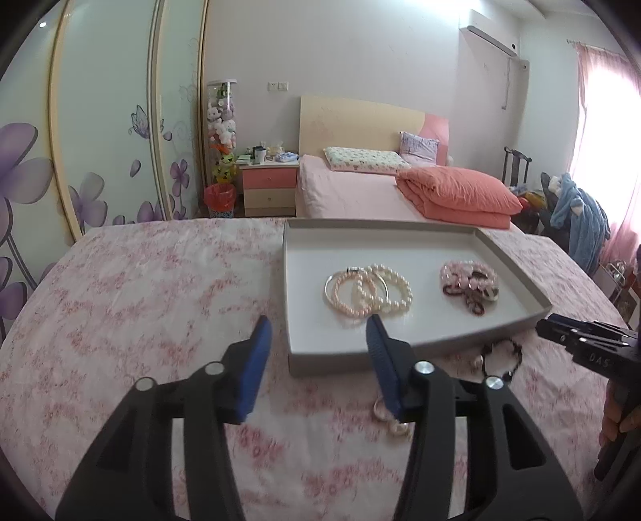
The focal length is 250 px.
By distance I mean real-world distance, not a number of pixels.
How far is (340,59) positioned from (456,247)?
2127 millimetres

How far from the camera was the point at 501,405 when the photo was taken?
0.162ft

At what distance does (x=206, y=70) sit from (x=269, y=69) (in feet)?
1.821

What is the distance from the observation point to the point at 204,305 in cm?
22.9

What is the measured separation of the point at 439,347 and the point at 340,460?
0.118 meters

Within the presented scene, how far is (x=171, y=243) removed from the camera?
318 mm

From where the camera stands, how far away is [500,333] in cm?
19.1

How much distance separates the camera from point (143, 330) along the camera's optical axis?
19.1cm

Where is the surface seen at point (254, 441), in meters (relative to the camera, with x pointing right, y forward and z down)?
(-0.044, 0.130, 0.123)

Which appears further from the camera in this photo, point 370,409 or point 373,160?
point 373,160

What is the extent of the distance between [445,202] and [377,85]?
145.9 cm

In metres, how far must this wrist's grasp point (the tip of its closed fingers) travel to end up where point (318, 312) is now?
0.105

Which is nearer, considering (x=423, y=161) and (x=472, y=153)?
(x=423, y=161)

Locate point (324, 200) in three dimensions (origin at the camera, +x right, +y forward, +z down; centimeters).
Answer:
(2.4, 127.0, -31.9)

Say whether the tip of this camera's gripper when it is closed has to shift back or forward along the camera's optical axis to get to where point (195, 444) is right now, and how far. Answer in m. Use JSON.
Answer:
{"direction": "back", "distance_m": 0.088}

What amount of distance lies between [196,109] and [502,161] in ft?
11.236

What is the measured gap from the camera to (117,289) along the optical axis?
8.96 inches

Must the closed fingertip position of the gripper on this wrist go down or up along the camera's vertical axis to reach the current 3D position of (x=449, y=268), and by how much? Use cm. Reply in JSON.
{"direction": "up", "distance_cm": 2.5}

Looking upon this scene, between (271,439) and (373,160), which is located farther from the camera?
(373,160)

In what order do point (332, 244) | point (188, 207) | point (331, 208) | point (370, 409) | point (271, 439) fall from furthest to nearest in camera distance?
point (188, 207) > point (331, 208) > point (332, 244) > point (370, 409) > point (271, 439)

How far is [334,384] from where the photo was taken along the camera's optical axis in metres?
0.175

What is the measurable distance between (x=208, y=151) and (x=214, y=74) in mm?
733

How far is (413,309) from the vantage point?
0.244 metres

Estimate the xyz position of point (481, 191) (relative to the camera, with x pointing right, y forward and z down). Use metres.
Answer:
(0.887, 1.102, -0.382)

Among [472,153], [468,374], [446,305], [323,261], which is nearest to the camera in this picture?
[468,374]

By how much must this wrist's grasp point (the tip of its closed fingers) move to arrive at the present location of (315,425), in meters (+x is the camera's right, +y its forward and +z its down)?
(-0.002, 0.015, 0.080)

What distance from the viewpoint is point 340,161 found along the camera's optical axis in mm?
1689
